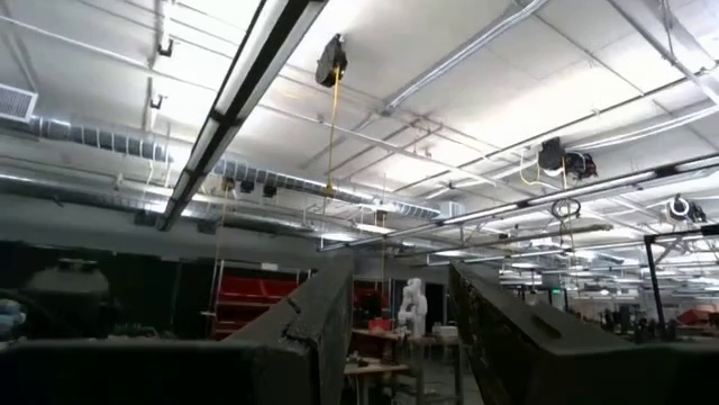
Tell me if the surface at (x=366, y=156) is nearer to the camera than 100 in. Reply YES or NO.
NO

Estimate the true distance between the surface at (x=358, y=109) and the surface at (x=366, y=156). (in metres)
Close to 0.940 m.

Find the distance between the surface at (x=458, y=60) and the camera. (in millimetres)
2554 mm.

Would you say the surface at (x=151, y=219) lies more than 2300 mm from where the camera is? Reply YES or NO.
YES

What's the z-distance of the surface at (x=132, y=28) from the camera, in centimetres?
Depth: 243.4 cm.

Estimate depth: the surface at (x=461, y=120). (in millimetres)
I'd estimate 3402 mm.

